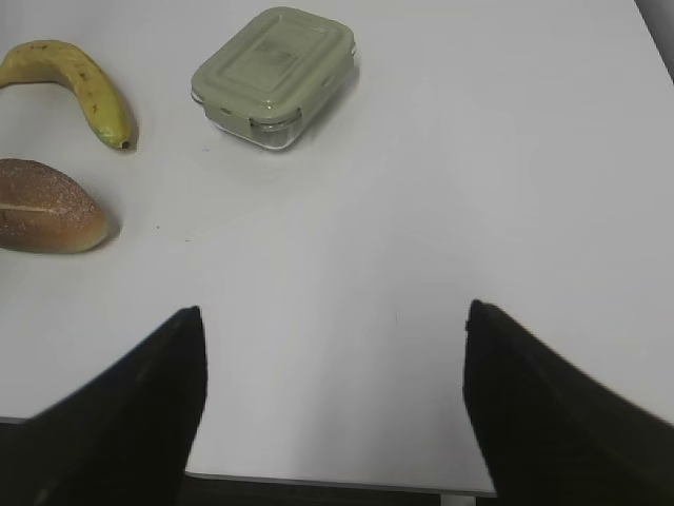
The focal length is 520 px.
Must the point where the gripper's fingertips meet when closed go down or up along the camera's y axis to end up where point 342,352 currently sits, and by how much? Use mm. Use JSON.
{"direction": "down", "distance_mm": 54}

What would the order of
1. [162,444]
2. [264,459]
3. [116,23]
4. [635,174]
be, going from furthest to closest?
[116,23]
[635,174]
[264,459]
[162,444]

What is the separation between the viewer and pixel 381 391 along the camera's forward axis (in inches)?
12.94

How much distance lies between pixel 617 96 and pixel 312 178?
292 millimetres

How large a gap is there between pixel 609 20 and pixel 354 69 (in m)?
0.276

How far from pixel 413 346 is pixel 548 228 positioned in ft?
0.476

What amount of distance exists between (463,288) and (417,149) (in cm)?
13.9

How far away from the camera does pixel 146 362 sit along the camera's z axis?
0.298ft

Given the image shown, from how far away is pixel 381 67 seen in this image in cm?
51.2

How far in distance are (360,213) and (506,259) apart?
0.378 ft

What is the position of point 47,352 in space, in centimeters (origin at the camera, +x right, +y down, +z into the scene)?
(-19.6, 8.0, 35.0)

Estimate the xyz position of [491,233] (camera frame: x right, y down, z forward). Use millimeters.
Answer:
(116, 0, 396)

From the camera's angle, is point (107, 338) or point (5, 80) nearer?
point (107, 338)

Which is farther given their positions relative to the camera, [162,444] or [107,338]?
[107,338]

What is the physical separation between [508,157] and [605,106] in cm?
11.3

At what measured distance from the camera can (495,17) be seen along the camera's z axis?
55.4 cm

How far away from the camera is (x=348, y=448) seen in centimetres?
31.0

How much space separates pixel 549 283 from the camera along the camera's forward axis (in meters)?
0.370

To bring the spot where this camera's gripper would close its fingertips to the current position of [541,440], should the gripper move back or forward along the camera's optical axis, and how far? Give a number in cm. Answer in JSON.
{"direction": "back", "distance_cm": 3.9}

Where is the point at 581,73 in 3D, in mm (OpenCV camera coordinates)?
(232, -153, 498)

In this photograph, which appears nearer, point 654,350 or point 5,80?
point 654,350

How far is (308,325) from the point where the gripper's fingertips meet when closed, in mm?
239

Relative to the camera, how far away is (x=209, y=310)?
1.200ft

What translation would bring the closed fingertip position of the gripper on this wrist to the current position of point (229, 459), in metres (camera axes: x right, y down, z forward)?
(-0.064, 0.108, 0.188)

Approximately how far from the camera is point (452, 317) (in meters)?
0.357

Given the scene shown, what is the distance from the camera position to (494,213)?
15.99 inches

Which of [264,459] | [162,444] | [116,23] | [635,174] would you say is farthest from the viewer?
[116,23]
